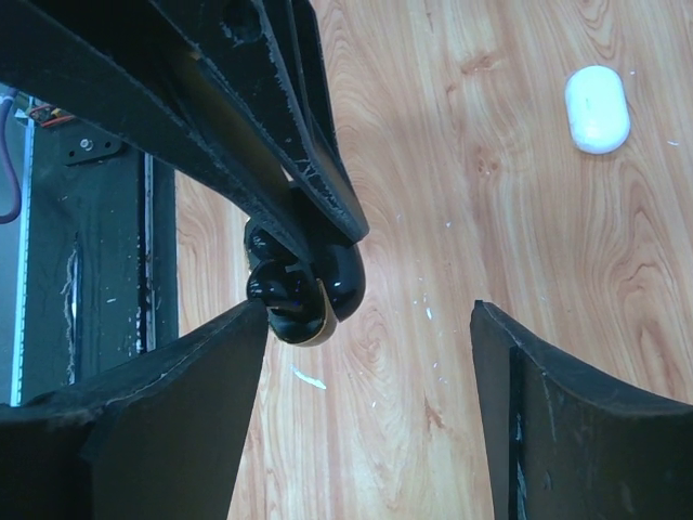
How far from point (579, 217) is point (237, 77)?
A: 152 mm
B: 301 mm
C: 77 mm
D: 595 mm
B: 301 mm
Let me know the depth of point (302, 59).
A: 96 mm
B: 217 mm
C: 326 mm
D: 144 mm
D: 144 mm
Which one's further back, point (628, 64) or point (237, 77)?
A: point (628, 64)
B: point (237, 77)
A: point (628, 64)
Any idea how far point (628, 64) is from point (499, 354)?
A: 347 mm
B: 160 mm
A: 347 mm
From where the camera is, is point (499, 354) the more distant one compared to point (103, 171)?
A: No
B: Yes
A: No
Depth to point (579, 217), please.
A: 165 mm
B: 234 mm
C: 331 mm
C: 331 mm
